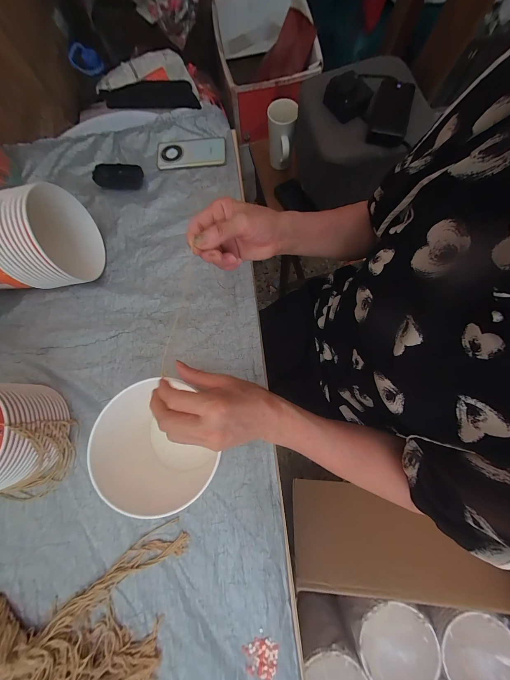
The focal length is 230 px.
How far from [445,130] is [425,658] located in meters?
0.913

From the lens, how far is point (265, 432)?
271 mm

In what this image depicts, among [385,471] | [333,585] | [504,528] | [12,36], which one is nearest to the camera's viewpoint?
[504,528]

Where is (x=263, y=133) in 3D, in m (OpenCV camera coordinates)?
(0.040, -0.974, 1.110)

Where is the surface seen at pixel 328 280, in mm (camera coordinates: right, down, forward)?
(151, -123, 480)

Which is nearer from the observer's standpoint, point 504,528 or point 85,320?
point 504,528

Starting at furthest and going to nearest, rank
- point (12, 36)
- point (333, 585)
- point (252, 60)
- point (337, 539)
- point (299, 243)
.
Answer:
point (252, 60)
point (12, 36)
point (337, 539)
point (333, 585)
point (299, 243)

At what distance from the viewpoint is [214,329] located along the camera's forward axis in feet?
1.526

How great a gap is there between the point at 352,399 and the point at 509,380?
0.752ft

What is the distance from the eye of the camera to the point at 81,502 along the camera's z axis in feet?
1.318

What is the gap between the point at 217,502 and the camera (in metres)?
0.392

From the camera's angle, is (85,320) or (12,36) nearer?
(85,320)

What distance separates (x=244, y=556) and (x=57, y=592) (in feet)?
0.996

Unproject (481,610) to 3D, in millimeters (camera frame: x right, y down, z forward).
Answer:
(463, 553, 480)

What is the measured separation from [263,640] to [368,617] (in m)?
0.299

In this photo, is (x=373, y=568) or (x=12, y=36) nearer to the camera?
(x=373, y=568)

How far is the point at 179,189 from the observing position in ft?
1.755

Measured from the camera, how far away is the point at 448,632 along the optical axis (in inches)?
18.84

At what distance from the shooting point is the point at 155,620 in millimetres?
363

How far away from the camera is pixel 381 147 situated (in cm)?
51.2

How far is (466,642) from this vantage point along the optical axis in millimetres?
482

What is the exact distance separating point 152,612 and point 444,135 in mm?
734

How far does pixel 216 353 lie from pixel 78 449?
29.7 centimetres
